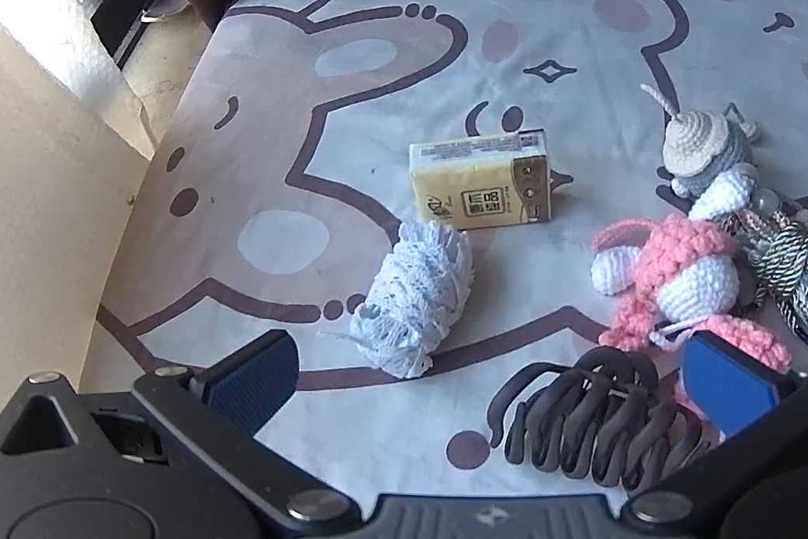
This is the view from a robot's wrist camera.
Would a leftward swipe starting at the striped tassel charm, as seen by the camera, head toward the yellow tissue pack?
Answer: yes
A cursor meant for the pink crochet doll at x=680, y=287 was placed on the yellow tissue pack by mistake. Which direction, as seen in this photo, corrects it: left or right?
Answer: right
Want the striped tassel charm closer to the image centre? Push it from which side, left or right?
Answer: right
